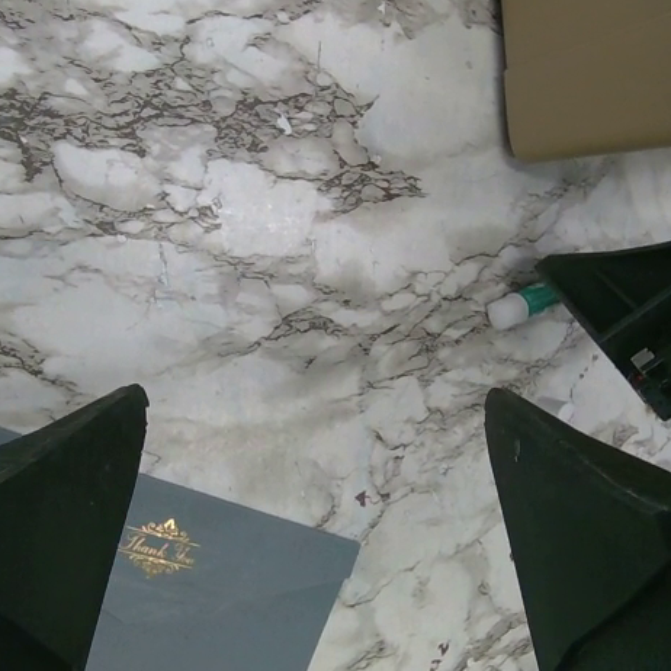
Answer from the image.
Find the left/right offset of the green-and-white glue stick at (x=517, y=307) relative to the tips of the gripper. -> Looks like 0.115 meters right.
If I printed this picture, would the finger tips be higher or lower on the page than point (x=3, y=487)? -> In the picture, the finger tips appear higher than point (x=3, y=487).
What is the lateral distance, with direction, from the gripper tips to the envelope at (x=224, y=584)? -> That's 0.048 meters left.
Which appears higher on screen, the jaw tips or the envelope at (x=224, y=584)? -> The jaw tips are higher in the camera image.
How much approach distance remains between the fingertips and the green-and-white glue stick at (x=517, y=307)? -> Something like 0.151 meters.
